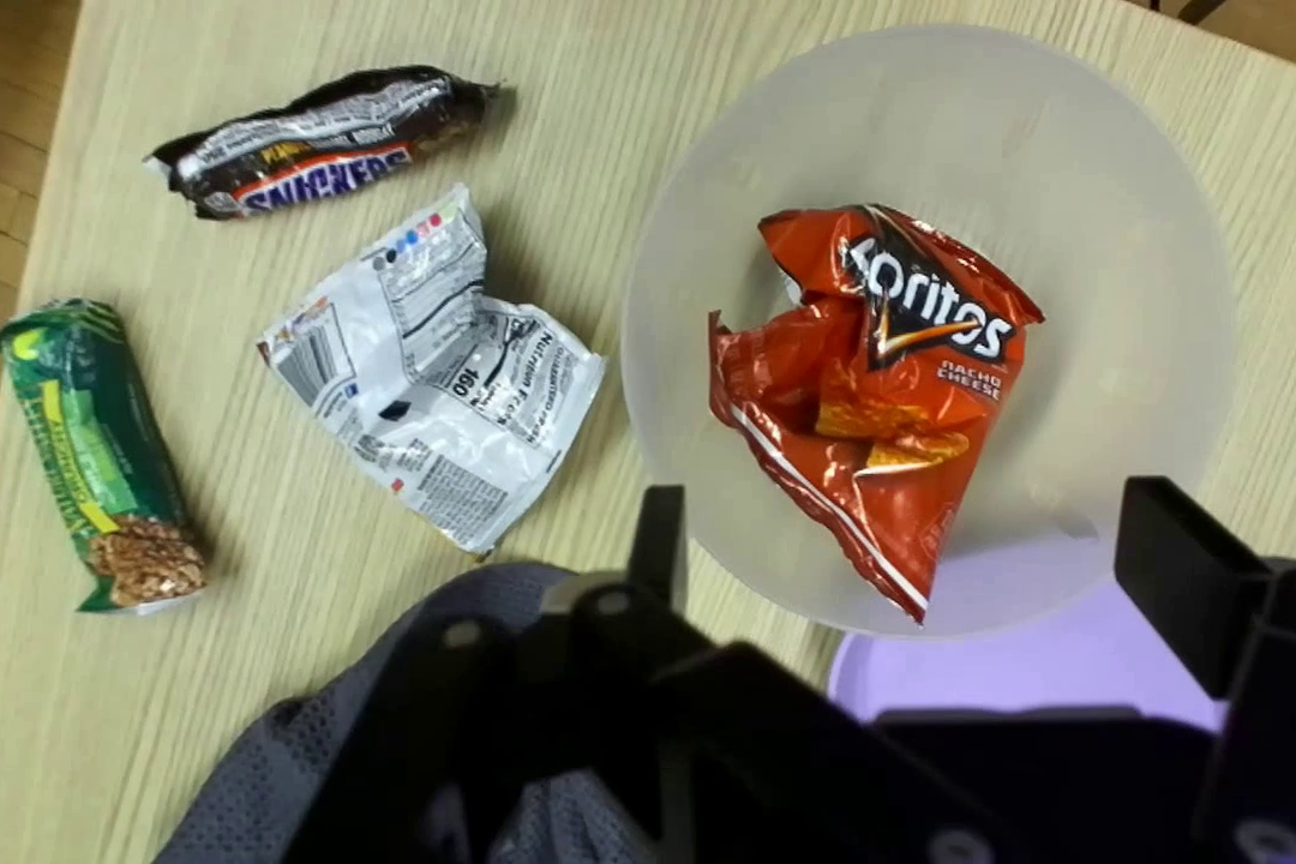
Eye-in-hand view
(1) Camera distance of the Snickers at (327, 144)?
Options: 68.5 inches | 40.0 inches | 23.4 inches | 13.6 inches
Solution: 13.6 inches
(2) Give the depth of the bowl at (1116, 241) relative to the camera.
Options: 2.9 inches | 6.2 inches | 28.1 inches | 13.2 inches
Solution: 13.2 inches
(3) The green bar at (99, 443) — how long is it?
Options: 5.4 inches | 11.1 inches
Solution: 5.4 inches
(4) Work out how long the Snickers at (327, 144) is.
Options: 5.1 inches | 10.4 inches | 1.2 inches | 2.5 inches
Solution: 5.1 inches
